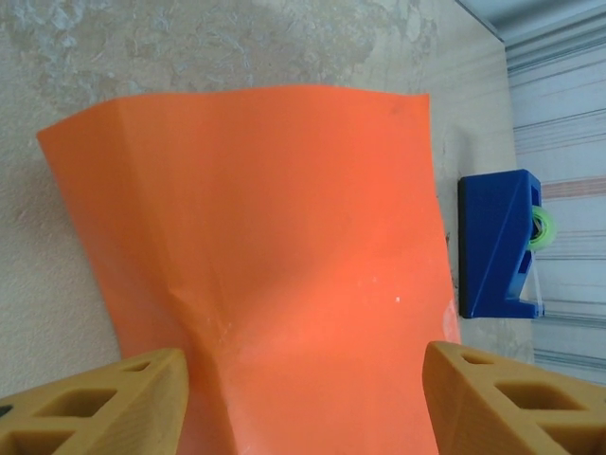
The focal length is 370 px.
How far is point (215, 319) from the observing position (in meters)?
0.099

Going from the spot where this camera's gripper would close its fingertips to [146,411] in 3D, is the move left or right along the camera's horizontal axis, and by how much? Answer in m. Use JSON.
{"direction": "left", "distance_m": 0.031}

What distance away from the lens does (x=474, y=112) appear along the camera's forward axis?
1.507ft

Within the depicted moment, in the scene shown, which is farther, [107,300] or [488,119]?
[488,119]

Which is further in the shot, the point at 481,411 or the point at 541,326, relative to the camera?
the point at 541,326

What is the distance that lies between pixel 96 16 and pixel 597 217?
0.730 m

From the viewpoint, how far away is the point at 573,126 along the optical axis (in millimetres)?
605

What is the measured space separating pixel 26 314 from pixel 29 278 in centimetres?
1.2

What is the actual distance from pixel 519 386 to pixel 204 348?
0.237ft

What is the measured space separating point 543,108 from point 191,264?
2.389ft

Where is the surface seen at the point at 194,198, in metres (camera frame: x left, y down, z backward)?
(0.029, -0.007, -0.101)

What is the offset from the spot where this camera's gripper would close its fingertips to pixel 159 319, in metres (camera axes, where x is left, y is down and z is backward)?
(0.041, -0.007, -0.012)

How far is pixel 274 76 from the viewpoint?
21.0cm

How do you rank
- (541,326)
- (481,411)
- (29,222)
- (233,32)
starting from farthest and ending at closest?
(541,326)
(233,32)
(29,222)
(481,411)

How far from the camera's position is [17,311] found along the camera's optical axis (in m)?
0.119

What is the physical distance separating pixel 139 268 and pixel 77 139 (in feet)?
0.129

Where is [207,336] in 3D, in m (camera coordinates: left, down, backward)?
(0.024, 0.029, -0.097)

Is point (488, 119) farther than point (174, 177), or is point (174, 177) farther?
point (488, 119)

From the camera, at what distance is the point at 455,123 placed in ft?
1.349

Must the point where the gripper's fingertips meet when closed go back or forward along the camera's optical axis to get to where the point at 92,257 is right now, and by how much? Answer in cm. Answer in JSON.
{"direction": "forward", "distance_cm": 3.5}

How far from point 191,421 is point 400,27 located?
0.344m

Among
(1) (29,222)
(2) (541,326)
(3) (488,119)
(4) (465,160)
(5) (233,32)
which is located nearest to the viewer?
(1) (29,222)

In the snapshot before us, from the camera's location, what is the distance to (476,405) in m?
0.066

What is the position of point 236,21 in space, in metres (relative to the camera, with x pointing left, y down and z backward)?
(0.033, -0.107, -0.192)

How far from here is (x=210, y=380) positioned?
9.7 centimetres

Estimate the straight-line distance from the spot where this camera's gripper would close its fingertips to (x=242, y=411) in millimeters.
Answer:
24

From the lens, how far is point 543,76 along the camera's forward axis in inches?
24.61
